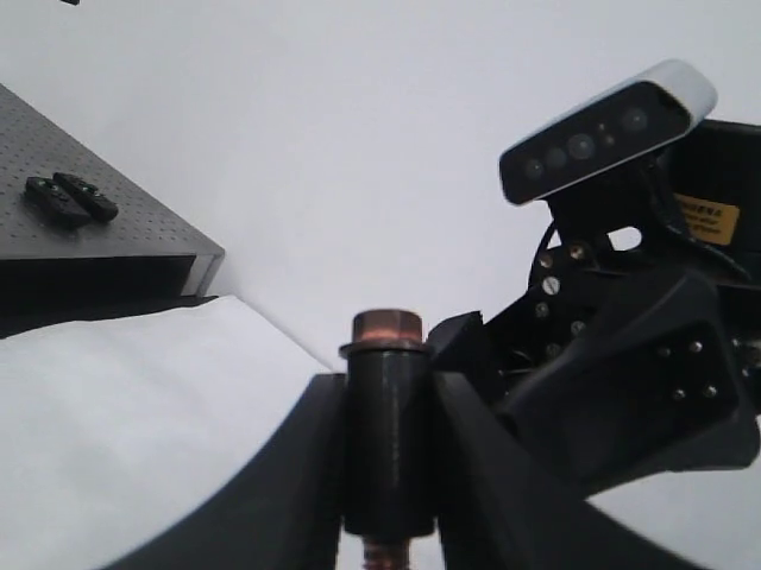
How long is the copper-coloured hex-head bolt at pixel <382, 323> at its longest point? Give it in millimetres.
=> 14 mm
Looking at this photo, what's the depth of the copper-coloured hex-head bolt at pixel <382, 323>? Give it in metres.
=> 0.115 m
